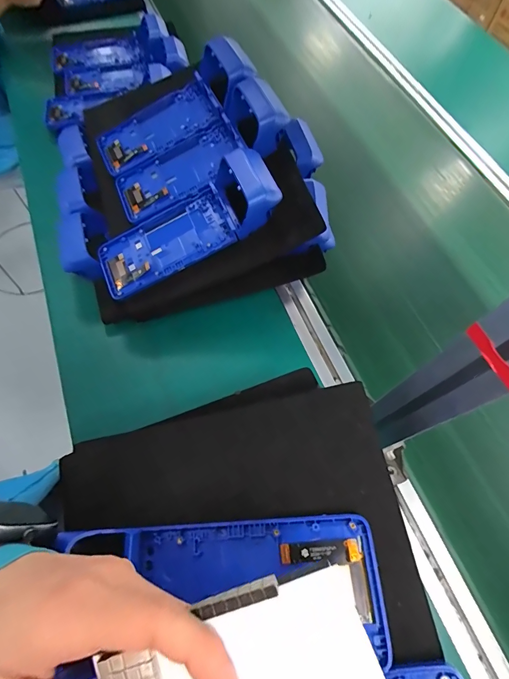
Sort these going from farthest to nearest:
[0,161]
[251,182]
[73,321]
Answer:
[0,161]
[73,321]
[251,182]

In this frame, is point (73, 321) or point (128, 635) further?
point (73, 321)

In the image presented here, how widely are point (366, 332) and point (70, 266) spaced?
0.904m

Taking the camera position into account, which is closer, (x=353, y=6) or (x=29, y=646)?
(x=29, y=646)

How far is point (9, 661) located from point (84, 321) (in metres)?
0.389

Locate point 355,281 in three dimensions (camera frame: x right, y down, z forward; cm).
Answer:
(30.7, -17.8, 109.1)

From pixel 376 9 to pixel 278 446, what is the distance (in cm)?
154.2

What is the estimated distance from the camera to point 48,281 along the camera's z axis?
479mm

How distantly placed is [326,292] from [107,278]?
2.634 ft

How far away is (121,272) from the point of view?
447mm

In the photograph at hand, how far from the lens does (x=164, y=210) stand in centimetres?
45.1

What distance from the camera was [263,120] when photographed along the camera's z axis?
0.404 m

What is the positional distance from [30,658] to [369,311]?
1091 millimetres

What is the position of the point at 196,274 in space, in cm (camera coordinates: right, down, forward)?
(-6.9, -7.7, 42.6)

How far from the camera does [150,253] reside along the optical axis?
0.440m

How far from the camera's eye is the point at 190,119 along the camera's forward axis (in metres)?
0.488

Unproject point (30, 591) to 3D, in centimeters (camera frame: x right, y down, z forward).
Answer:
(-9.8, 11.0, 15.7)

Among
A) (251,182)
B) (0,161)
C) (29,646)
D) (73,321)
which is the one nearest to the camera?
(29,646)

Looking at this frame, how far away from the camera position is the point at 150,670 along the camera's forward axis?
0.157 meters

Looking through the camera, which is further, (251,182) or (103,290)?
(103,290)

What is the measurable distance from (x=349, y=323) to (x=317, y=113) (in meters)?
0.600

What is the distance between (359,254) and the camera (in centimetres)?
103.5

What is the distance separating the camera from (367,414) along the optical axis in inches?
10.15
